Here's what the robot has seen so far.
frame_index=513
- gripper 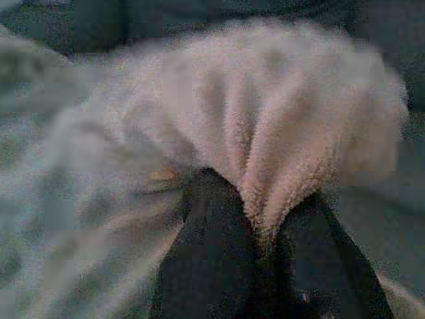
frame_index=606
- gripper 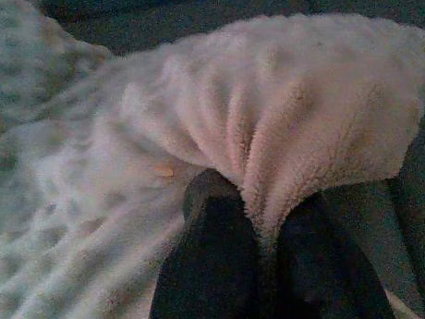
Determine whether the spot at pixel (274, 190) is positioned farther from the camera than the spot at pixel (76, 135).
No.
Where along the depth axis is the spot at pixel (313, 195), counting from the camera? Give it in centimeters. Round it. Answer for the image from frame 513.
7
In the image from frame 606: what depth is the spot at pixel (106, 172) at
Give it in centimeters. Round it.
12
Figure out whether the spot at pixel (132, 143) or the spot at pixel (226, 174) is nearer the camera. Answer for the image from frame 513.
spot at pixel (226, 174)
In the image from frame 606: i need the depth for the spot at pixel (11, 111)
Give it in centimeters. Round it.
19
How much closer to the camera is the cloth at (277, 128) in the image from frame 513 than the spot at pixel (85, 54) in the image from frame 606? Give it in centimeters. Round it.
15
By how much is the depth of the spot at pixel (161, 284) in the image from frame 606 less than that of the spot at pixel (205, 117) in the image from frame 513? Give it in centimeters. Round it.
3
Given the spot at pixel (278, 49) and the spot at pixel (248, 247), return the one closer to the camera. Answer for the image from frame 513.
spot at pixel (248, 247)
